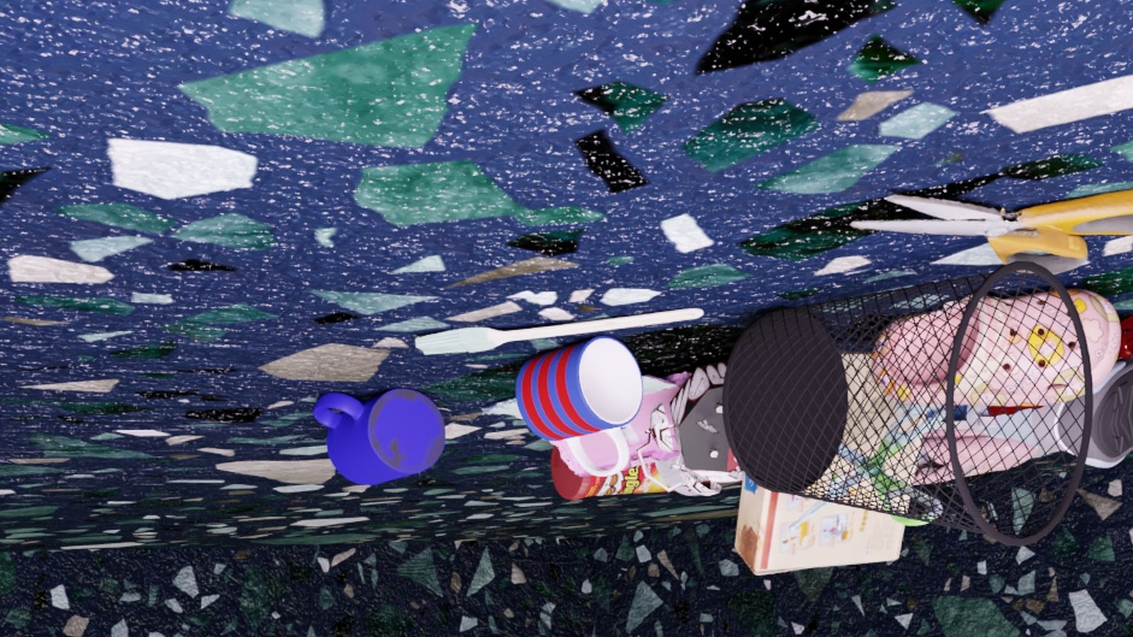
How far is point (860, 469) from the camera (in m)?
0.878
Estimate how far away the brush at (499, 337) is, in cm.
84.0
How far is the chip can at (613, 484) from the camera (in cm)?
141.8
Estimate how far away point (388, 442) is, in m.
0.999
